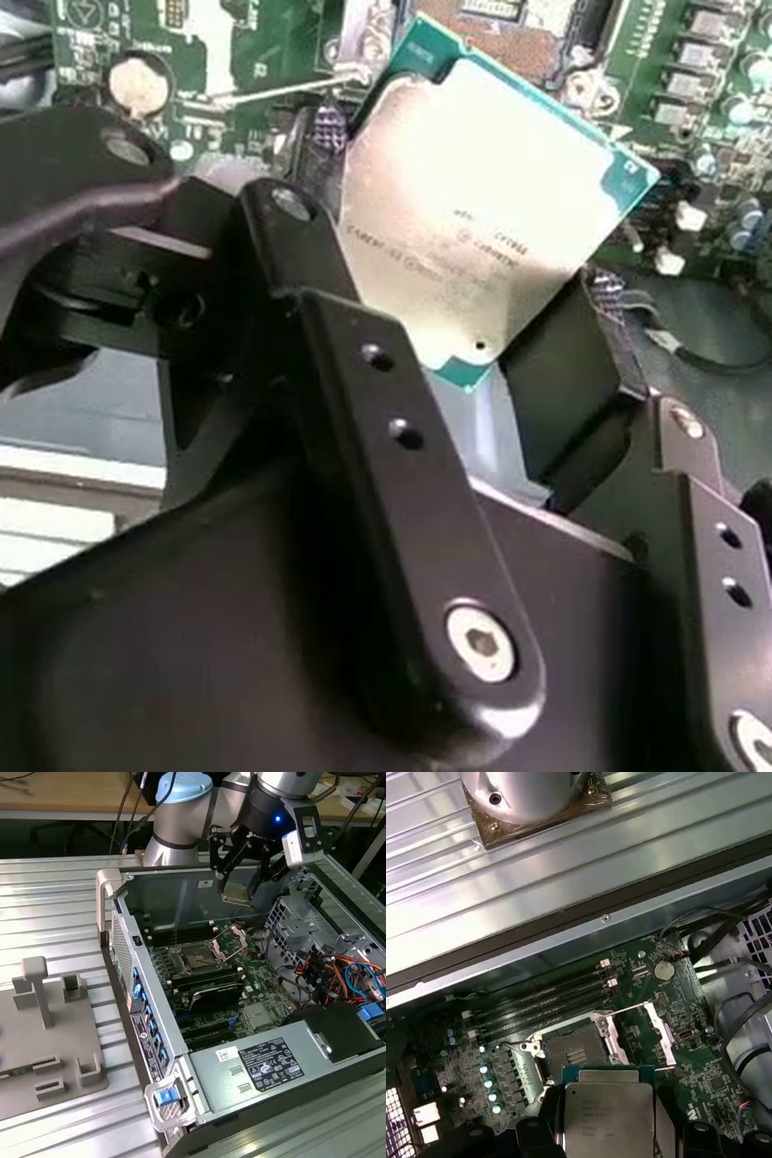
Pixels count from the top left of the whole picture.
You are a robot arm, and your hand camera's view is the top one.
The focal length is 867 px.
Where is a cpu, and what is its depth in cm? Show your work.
Location: (474, 203)
Edges: (354, 130), (562, 283)
Size in the image = √((562 - 354)² + (283 - 130)²) = 258 px
True size ≈ 4.5 cm
Depth = focal length · true size / size in the image = 867 · 4.5 / 258 = 15.1 cm
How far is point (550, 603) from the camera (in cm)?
8.8
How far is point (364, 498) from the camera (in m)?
0.07
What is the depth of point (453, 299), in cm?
15.4
